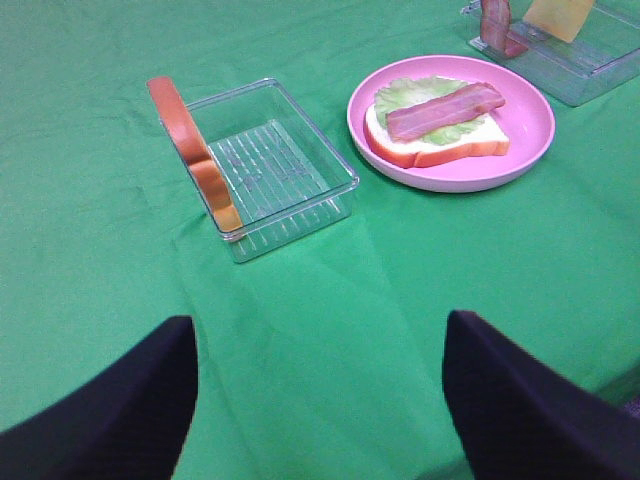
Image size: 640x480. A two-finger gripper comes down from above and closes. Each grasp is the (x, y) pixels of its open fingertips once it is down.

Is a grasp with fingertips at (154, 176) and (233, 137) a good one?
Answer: Yes

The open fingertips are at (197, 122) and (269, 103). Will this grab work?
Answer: No

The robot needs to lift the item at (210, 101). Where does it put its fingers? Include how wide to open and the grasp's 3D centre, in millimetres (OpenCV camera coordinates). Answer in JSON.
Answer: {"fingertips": [[287, 147], [330, 136]], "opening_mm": 47, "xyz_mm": [-9, -79, 513]}

